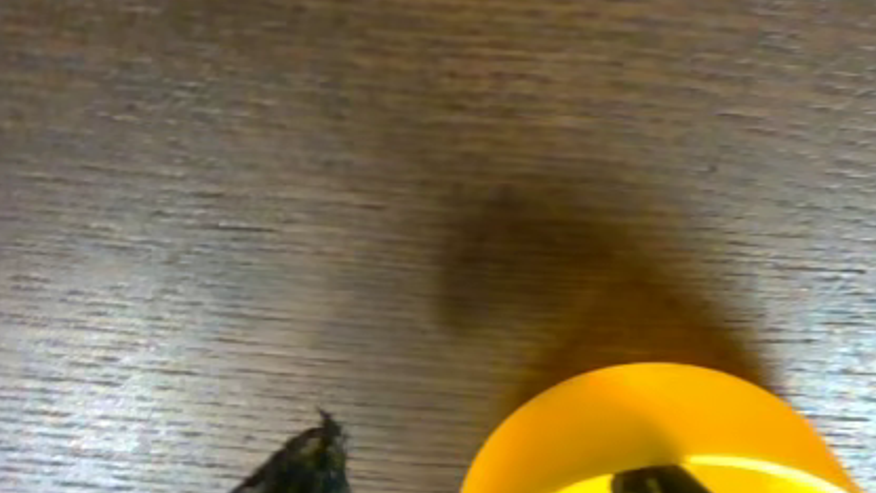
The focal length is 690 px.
Query: How far left or right should I steer the arm to line up with the yellow scoop?
a: left 2.2cm
b: right 2.2cm
Result: b
Query: Robot, how far up or down in your own frame do you need to shift to line up with the yellow scoop?
Result: Up 0.6cm
